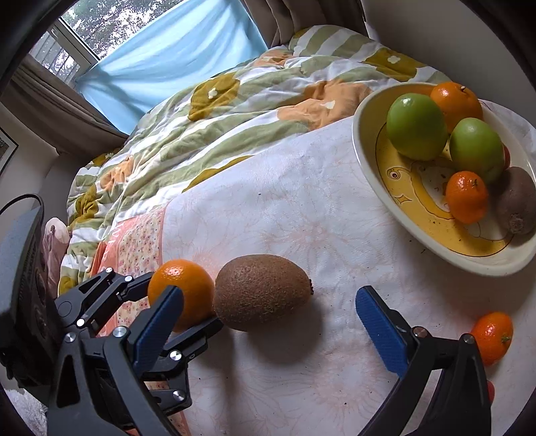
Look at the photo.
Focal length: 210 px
teleop here, will the brown kiwi fit between the pads at 3 centimeters open? No
Work out how far the rumpled flowered quilt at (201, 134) is from the camera's viewpoint. Report lengths in centimeters. Tell me briefly. Close to 58.5 centimeters.
camera to the cream bowl distance pls
Report lengths in centimeters. Tell me briefly. Depth: 12.3 centimeters.
